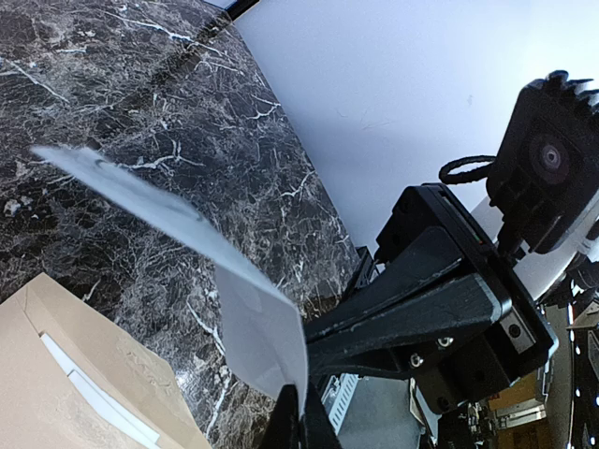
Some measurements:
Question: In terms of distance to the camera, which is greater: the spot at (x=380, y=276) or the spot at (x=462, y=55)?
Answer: The farther one is the spot at (x=462, y=55).

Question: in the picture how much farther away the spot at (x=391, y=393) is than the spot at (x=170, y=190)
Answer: The gap is 28.2 centimeters.

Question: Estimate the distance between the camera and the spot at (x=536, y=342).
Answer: The spot at (x=536, y=342) sits about 9.7 centimeters away.

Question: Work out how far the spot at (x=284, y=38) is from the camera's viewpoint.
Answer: 72.0 centimeters from the camera.

